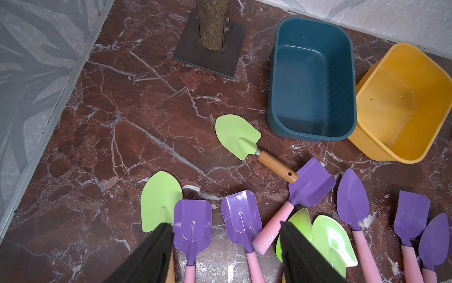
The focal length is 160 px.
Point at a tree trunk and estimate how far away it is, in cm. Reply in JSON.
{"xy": [209, 10], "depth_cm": 28.3}
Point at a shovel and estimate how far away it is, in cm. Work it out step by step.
Position in the image: (239, 136)
Opposite edges: (217, 118), (293, 183)
Size in the image = √((293 − 217)² + (183 − 118)²) = 100 px
Real size ≈ 19.3 cm
Distance from the camera = focal length × real size / size in the image = 160 × 19.3 / 100 = 30.9 cm
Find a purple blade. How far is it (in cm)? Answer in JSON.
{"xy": [352, 195], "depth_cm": 32.9}
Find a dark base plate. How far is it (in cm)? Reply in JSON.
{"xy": [219, 61], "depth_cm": 36.9}
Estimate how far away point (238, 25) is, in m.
0.394
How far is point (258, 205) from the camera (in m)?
0.317
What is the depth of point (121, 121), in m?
0.323
